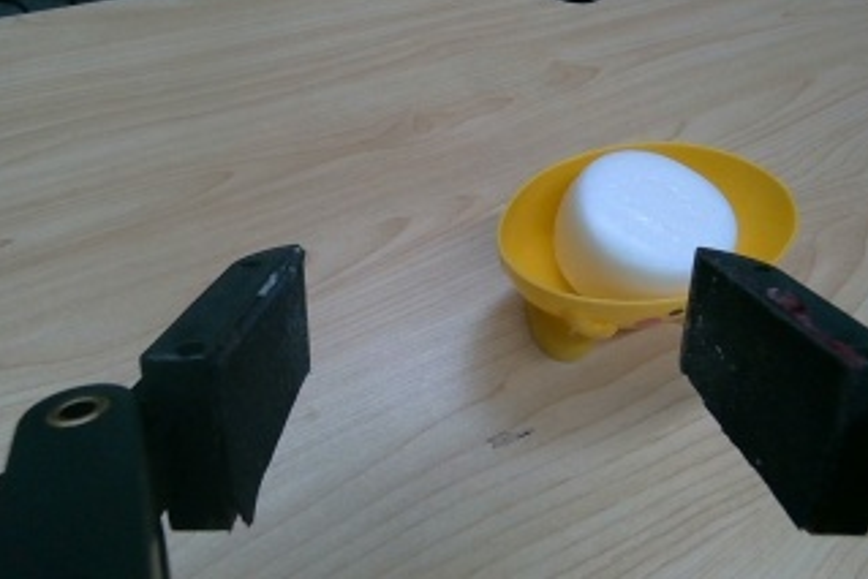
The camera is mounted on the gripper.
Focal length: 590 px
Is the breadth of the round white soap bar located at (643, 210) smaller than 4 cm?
No.
